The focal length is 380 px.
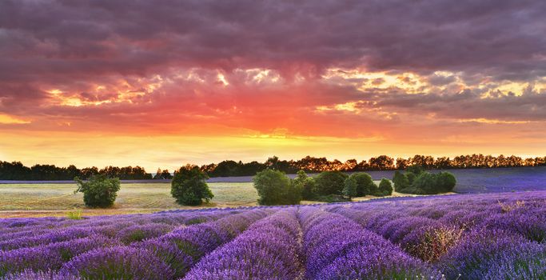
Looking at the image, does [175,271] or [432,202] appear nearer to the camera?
[175,271]

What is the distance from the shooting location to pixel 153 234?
8094 millimetres

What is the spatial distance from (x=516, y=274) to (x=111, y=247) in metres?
4.33

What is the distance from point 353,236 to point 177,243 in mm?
2785

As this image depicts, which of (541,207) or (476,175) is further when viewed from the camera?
(476,175)

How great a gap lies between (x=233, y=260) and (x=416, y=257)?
2.55 m

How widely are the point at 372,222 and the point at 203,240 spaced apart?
423 cm

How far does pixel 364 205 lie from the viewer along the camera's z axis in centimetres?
2039

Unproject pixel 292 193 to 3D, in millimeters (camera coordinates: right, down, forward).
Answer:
(2563, 7101, 50281)

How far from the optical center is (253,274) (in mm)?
3271

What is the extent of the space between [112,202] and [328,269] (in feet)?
154

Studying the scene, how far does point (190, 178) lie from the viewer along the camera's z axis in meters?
48.6

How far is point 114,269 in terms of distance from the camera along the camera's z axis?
3963mm

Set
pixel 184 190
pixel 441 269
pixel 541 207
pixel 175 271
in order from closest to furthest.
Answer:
pixel 441 269
pixel 175 271
pixel 541 207
pixel 184 190

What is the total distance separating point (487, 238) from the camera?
4.14 metres

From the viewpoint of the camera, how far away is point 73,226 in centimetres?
988

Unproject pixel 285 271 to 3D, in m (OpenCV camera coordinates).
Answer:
(0.14, 1.45, 4.16)

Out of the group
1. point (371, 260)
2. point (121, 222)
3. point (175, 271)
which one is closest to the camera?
point (371, 260)

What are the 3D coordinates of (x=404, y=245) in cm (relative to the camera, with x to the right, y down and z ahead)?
(206, 165, 591)

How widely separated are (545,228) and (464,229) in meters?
1.13

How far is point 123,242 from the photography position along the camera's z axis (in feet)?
22.1

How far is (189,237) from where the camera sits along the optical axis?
6.48 metres

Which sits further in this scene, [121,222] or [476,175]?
[476,175]
